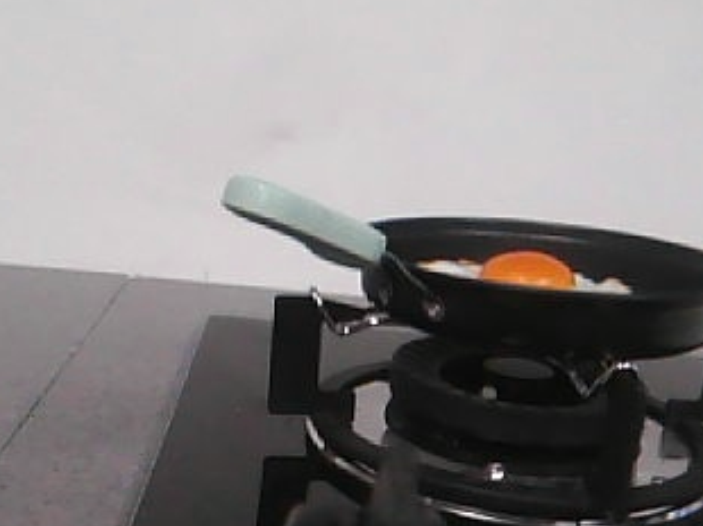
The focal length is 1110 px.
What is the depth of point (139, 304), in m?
0.67
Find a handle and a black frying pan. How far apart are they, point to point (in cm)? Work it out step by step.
Handle: pixel (325, 232), depth: about 37.3 cm
Black frying pan: pixel (674, 311), depth: about 40.2 cm
Gap in the image plane: about 12.8 cm
Depth gap = 40.2 - 37.3 = 2.9 cm
Total distance = sqrt(gap in the image plane^2 + depth gap^2) = sqrt(12.8^2 + 2.9^2) = 13.1 cm
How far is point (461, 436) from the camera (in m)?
0.43
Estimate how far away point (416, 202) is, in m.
0.73
